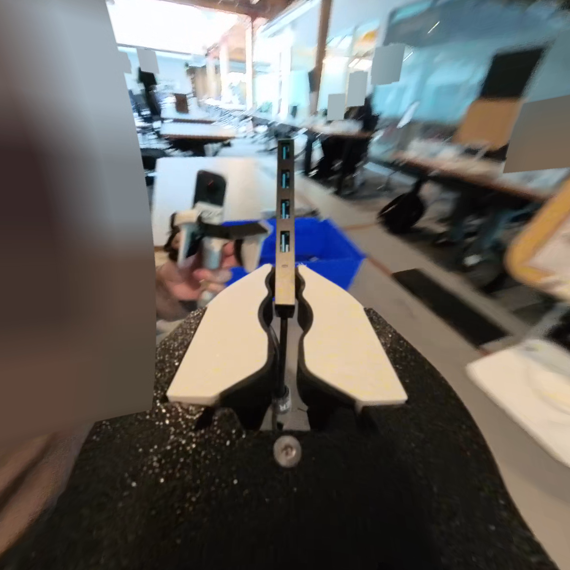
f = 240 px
Camera-wise, the black strip at x=447, y=305 or the slim grey USB hub at x=285, y=215, which is closer?
The slim grey USB hub
Camera-wise, the blue bin at x=324, y=243 or pixel x=494, y=67, which is closer?
The blue bin at x=324, y=243
Camera-wise, pixel x=534, y=489 or pixel x=467, y=332, which is closer?
Pixel x=534, y=489
